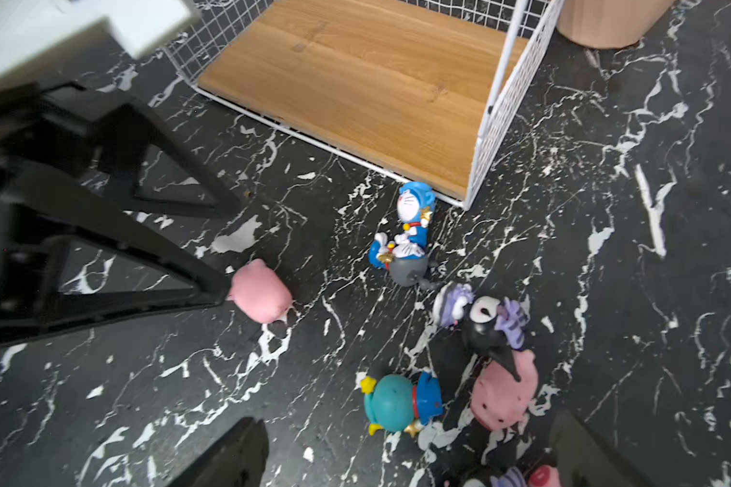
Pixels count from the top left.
### need to line the fingers up with the pink pig @ 503,396, which way, left or right?
right

### Compute the depth of the pink pig @ 503,396 in camera coordinates. I need it in inches. A rough figure will do.
about 7 inches

